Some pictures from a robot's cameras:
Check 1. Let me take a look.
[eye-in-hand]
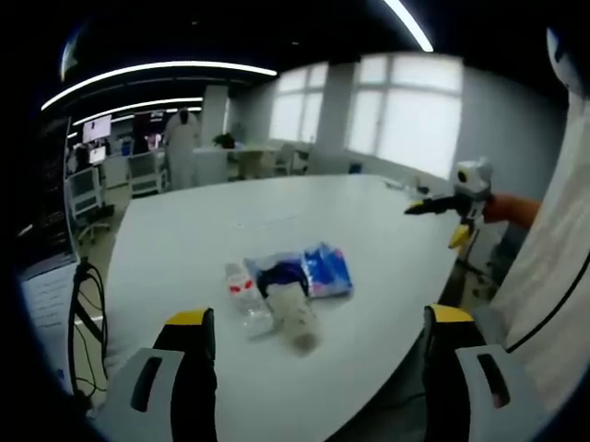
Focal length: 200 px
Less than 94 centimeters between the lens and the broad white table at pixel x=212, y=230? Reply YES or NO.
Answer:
YES
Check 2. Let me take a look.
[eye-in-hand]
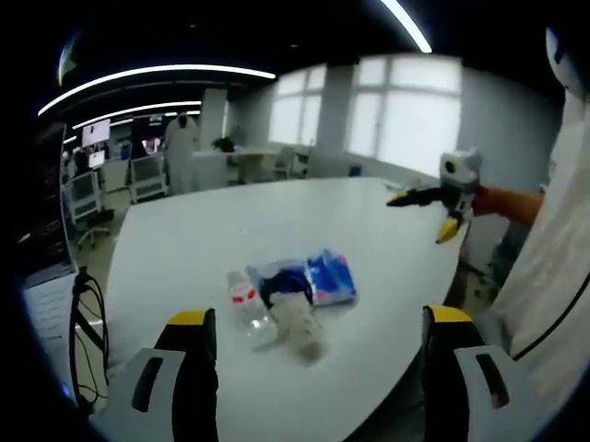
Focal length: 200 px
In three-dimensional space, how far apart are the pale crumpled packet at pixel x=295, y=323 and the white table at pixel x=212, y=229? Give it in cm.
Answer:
49 centimeters
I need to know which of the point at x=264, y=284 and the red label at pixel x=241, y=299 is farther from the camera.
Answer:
the point at x=264, y=284
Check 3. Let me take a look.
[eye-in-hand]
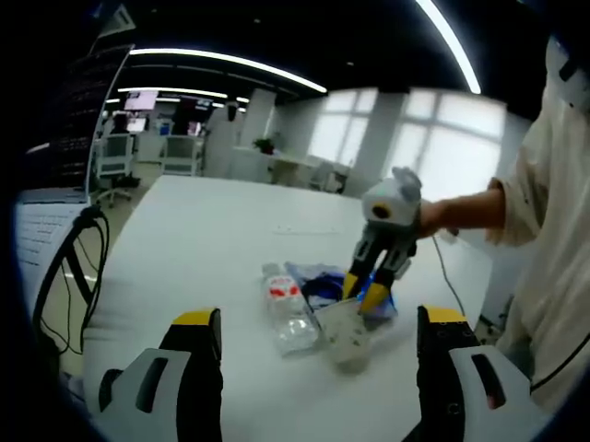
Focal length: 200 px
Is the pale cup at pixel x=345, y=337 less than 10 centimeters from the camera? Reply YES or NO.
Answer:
NO
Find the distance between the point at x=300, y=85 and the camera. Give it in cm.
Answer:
422 centimeters
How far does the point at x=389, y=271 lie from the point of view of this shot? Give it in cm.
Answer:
25 centimeters
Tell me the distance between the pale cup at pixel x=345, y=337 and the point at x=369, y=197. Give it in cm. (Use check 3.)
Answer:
19 centimeters
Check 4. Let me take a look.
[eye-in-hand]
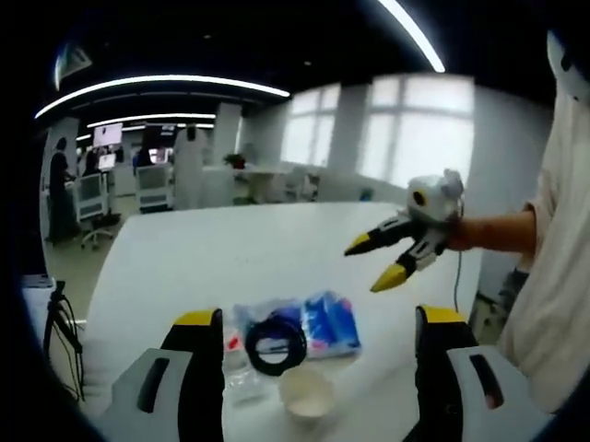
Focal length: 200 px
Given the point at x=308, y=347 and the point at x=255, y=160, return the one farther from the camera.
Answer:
the point at x=255, y=160
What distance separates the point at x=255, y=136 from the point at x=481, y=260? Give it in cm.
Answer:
615 centimeters
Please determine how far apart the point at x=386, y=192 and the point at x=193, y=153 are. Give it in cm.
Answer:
271 centimeters
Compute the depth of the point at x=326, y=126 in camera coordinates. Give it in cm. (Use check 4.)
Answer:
333 centimeters
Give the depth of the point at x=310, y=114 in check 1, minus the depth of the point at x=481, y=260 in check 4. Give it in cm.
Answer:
246 centimeters
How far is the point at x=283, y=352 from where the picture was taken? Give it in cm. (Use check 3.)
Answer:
23 centimeters
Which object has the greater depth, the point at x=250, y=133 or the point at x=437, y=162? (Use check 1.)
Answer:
the point at x=250, y=133
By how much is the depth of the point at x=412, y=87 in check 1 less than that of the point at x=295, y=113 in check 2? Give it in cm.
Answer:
160 centimeters
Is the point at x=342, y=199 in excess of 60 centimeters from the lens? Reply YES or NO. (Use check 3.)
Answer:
YES
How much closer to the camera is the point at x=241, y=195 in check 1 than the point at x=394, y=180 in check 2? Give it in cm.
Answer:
160 centimeters
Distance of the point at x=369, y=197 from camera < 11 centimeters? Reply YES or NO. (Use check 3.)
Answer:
NO
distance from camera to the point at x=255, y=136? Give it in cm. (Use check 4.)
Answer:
540 centimeters
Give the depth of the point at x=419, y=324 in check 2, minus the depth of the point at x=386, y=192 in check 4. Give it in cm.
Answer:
-228 centimeters
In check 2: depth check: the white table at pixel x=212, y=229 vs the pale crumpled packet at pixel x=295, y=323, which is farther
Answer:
the white table
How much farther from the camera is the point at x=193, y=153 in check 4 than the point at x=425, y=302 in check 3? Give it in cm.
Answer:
162 centimeters
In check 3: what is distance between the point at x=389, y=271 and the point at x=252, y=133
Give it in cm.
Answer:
584 centimeters
